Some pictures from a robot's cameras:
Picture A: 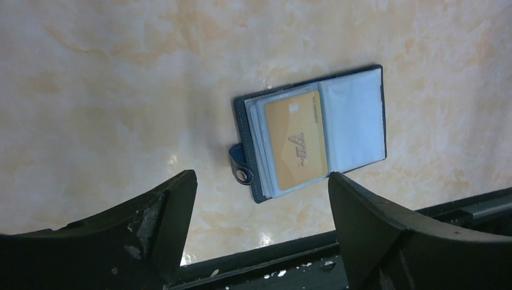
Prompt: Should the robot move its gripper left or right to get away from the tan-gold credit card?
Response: left

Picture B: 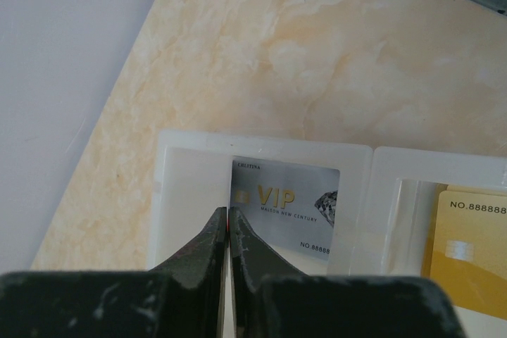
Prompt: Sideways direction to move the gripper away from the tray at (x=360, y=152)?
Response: left

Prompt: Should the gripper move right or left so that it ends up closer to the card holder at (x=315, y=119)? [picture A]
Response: right

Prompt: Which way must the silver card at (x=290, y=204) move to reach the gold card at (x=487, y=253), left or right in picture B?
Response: right

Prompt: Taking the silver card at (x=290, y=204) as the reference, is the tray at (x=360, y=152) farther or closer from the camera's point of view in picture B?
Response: closer

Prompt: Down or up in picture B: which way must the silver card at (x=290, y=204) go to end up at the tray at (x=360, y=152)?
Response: up

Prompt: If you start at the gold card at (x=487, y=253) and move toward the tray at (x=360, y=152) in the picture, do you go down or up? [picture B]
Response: up

